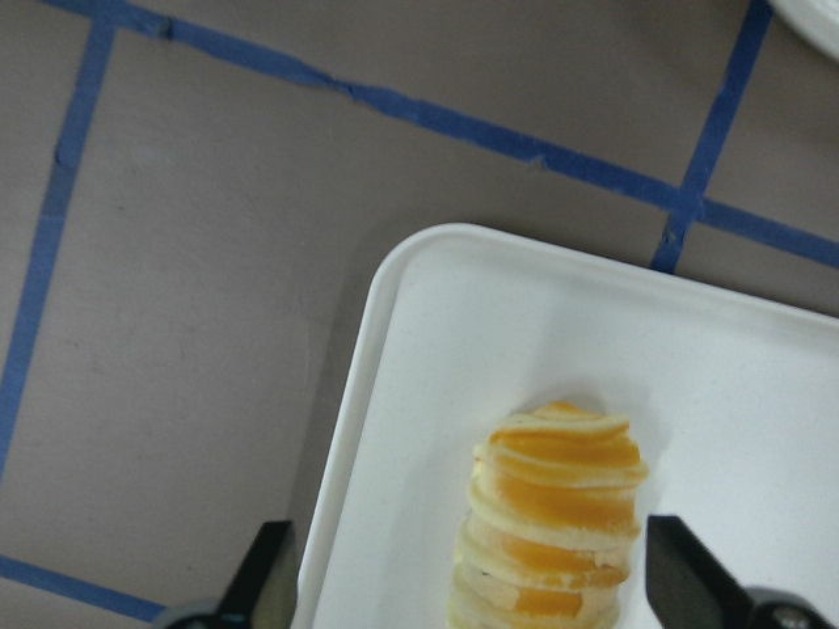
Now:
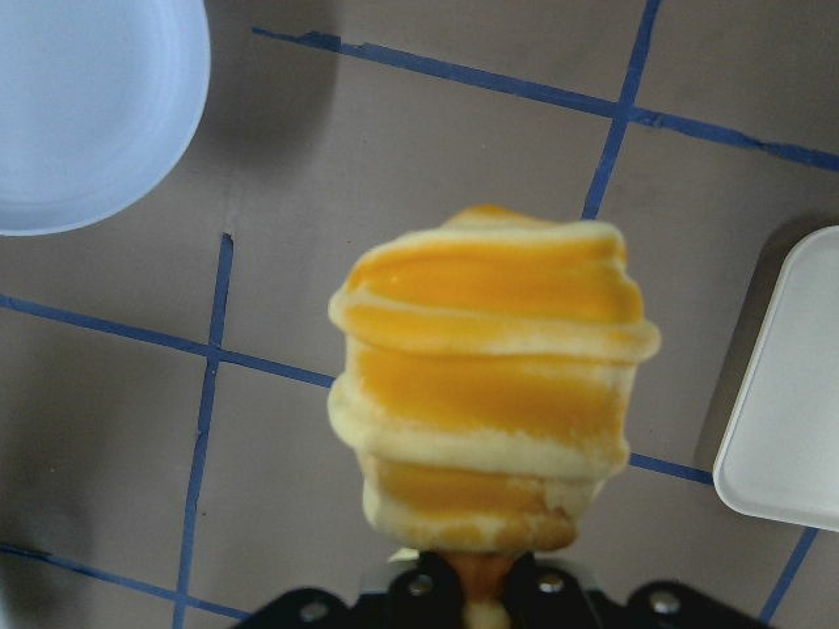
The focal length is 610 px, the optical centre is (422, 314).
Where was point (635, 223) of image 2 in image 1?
[135, 200]
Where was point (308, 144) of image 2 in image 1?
out of view
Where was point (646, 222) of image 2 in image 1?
[155, 199]
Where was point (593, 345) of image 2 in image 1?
moved
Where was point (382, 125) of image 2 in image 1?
out of view
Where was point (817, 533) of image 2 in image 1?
out of view
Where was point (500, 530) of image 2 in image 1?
moved
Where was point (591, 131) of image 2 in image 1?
[53, 35]
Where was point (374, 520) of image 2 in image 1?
moved
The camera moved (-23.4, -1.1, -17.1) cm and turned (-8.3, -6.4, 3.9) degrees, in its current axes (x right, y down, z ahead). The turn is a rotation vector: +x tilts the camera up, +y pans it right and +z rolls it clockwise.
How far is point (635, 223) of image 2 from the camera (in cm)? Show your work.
Same point in image 1: (135, 200)
Lens distortion: small
Without the rotation = (135, 200) rotated by (8.3, 6.4, -3.9) degrees = (196, 131)
Disparity in x = 196 - 635 = -439 px
Pixels from centre = 196 - 422 = -226 px
Depth = (focal length · move right - pixels from centre · move ahead) / disparity = (610 · (-23.4) - (-226) · (-17.1)) / (-439) = (-14274 - 3864.6) / (-439) = -18138.6 / (-439) = 41.3 cm
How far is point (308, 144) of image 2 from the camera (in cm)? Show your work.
Same point in image 1: out of view, so can't triangulate
Depth by eye ≈ 42.1 cm
